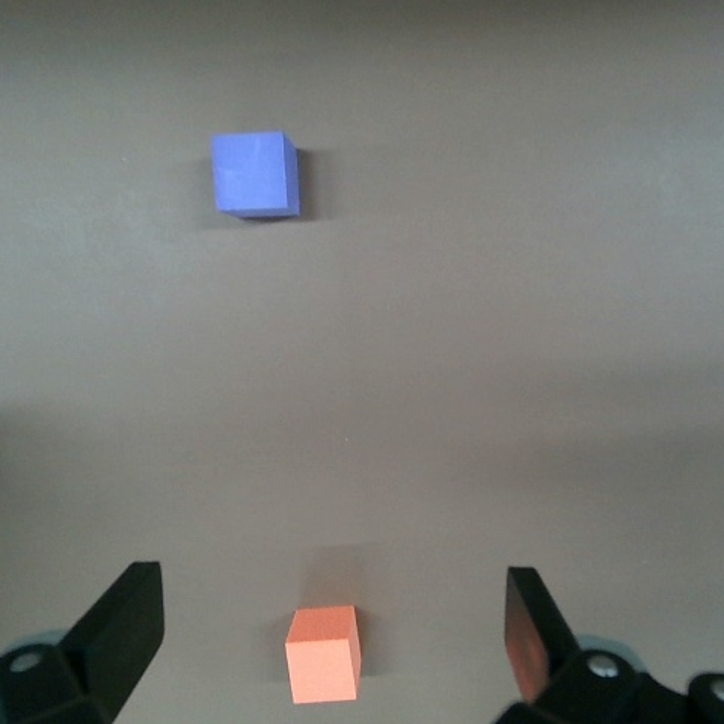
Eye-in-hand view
In the wrist view, how should the gripper be shifted to sit in line with the orange block near (323, 653)? In inches, please. 1.4 inches to the left and 9.8 inches down
If you want to line up with the purple block near (254, 174), is it a left or a right move? left
Teleop check — nudging the hand 30 inches forward, would it still be short of the orange block near (323, 653)? no
